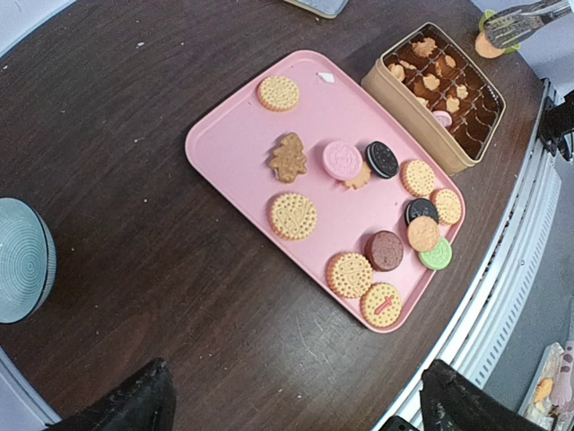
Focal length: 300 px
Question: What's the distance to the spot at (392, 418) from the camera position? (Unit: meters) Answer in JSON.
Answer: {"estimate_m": 0.294}

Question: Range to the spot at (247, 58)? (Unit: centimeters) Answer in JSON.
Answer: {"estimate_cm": 33.3}

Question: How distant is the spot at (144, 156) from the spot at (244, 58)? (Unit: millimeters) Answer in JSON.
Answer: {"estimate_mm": 171}

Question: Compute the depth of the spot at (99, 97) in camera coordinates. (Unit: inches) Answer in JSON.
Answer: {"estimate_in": 10.9}

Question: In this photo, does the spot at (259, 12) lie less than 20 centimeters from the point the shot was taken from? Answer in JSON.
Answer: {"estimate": false}

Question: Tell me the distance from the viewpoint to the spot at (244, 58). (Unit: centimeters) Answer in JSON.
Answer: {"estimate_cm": 33.2}

